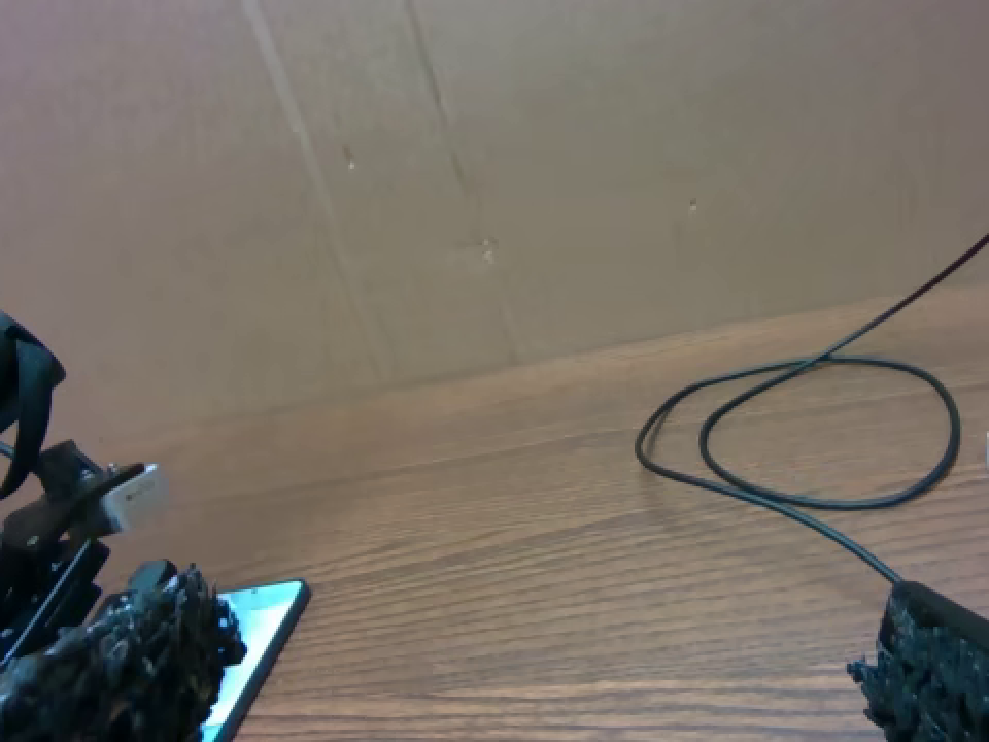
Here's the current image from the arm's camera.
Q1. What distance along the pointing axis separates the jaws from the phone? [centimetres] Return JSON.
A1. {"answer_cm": 23.8}

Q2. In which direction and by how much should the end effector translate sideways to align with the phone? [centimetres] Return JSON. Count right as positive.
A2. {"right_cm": -17.9}

